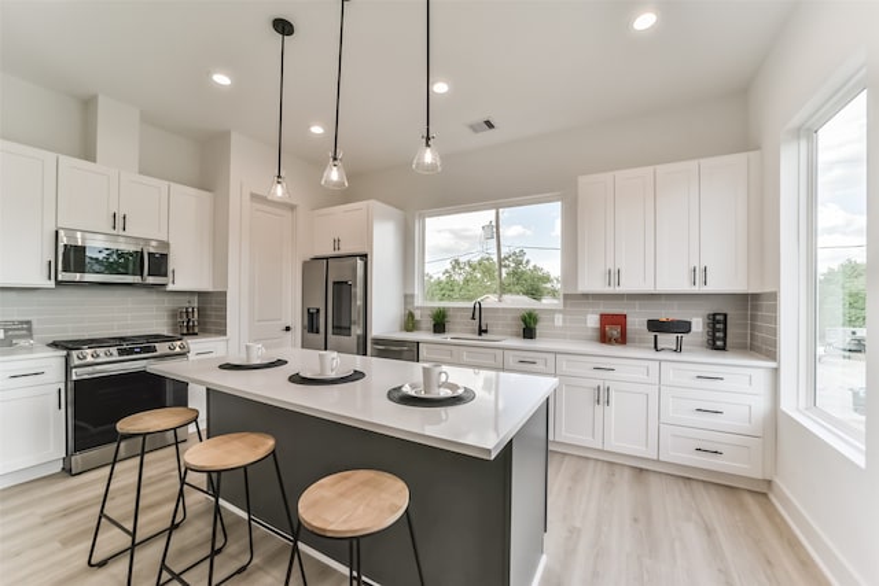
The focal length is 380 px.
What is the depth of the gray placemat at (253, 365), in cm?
207.4
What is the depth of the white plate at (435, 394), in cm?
156.1
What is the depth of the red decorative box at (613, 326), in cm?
336.5
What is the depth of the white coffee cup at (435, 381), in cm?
150.1
